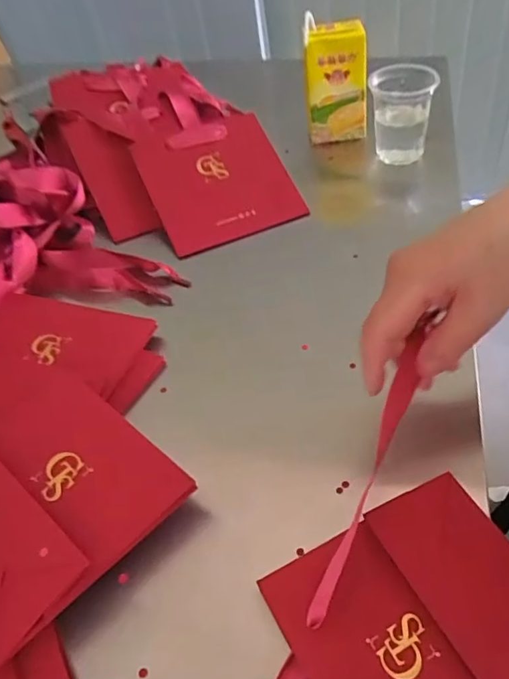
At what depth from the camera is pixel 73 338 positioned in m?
0.442

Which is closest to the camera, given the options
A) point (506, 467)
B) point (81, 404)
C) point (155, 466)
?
point (155, 466)

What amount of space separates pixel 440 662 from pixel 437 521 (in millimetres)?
76

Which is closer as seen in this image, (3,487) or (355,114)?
(3,487)

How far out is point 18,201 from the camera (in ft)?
1.787

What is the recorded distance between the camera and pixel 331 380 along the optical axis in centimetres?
50.4

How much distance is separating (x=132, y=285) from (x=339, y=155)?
0.319 metres

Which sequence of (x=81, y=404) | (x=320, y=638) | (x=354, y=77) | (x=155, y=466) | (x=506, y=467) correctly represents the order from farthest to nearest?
1. (x=506, y=467)
2. (x=354, y=77)
3. (x=81, y=404)
4. (x=155, y=466)
5. (x=320, y=638)

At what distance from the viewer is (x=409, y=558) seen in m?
0.277

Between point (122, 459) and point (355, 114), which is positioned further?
point (355, 114)

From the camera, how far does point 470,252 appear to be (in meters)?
0.280

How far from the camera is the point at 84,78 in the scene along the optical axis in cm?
63.8

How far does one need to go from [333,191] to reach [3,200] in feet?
1.218

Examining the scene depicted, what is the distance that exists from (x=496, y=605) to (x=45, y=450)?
289mm

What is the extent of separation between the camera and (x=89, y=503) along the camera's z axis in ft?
1.039

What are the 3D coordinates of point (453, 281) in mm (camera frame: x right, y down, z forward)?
(108, -31, 276)

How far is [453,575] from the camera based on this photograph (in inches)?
10.55

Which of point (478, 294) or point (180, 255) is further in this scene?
point (180, 255)

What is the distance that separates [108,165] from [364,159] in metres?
0.302

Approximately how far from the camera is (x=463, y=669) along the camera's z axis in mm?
235

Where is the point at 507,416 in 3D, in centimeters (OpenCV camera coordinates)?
(66.3, 20.0, 127.6)

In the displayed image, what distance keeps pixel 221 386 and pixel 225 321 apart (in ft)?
0.196

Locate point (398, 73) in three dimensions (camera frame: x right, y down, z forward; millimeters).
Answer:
(159, -283, 589)
